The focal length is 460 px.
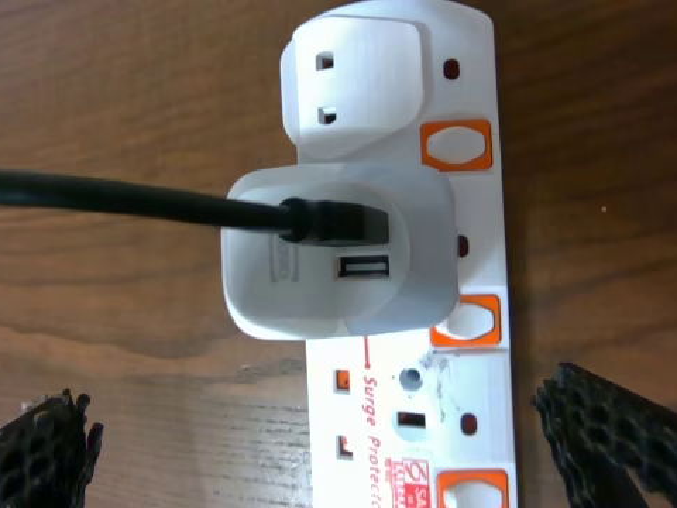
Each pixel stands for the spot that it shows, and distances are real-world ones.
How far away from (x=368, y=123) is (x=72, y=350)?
187mm

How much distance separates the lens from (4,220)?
23.6 centimetres

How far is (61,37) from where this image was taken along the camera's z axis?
221mm

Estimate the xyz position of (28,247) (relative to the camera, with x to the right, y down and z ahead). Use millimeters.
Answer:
(-166, -3, 230)

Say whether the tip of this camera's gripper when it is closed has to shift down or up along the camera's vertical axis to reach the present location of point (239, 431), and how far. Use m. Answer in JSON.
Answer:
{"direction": "down", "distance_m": 0.041}

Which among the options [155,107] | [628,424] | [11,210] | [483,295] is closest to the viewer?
[628,424]

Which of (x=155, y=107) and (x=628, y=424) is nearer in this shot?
(x=628, y=424)

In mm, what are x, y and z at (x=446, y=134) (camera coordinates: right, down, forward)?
(33, -36, 143)

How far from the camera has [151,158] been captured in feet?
0.673

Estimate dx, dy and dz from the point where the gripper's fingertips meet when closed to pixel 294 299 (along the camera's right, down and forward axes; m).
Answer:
(-0.003, -0.022, 0.027)

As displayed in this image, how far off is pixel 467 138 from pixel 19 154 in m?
0.231

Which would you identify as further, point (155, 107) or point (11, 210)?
point (11, 210)

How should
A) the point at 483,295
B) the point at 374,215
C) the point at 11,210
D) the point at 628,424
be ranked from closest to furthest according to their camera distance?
the point at 628,424 < the point at 374,215 < the point at 483,295 < the point at 11,210

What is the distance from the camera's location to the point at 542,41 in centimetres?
15.7

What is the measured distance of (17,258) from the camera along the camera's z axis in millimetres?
233

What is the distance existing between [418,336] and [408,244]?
4.3cm

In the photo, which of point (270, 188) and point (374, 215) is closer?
point (374, 215)

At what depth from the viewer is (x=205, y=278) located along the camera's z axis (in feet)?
0.646

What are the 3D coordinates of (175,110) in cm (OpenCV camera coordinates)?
(-7.4, -6.5, 20.1)

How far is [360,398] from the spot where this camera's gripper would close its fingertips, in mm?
60

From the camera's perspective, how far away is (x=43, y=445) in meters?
0.078

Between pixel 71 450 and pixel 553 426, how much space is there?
0.096 meters

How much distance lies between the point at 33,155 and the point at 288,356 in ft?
0.575

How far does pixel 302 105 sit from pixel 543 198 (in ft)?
0.281

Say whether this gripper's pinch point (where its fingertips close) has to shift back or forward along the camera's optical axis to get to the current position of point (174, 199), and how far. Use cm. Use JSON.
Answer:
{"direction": "back", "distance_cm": 2.9}

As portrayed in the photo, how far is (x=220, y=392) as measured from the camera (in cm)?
19.5

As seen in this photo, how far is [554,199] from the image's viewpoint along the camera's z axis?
15.7 centimetres
